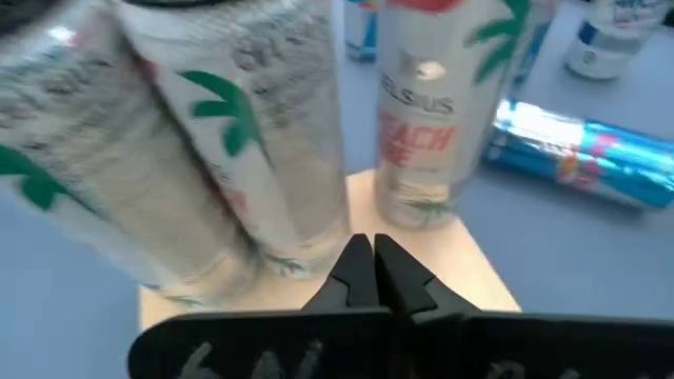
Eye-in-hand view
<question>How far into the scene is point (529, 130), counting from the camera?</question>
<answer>25.8 centimetres</answer>
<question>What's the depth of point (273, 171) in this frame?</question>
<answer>11.7 centimetres</answer>
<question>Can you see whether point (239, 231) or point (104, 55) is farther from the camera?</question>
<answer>point (239, 231)</answer>
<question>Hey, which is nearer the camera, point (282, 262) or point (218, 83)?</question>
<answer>point (218, 83)</answer>
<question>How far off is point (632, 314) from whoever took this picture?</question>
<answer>21.3 centimetres</answer>
